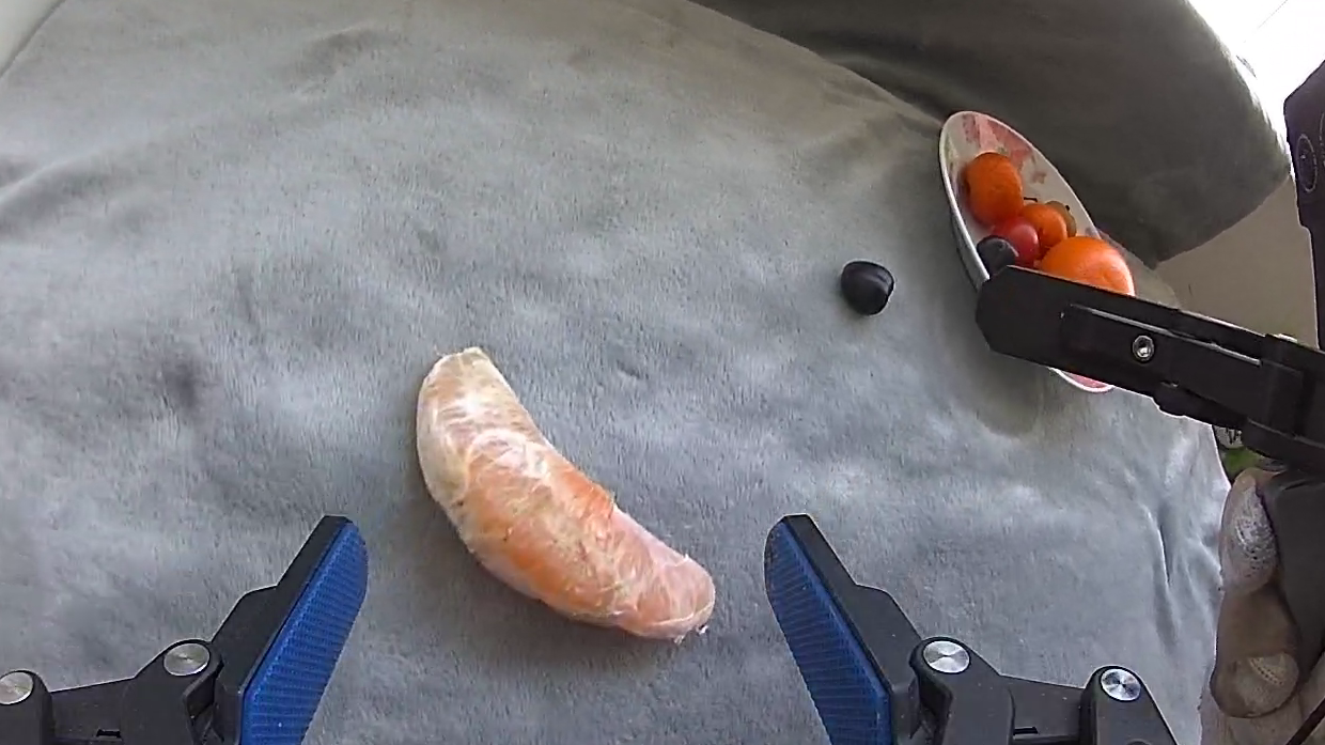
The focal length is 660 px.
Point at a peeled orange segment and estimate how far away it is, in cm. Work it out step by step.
Location: (554, 502)
Edge pixels: (417, 395), (666, 640)
Span in pixels = sqrt((666 - 417)**2 + (640 - 395)**2) = 349 px
True span ~ 9.6 cm
Depth = focal length * true span / span in pixels = 660 * 9.6 / 349 = 18.2 cm
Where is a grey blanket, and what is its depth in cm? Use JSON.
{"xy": [260, 198], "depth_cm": 19.9}
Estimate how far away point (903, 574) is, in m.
0.210
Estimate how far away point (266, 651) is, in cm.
7.4
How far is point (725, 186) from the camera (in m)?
0.264
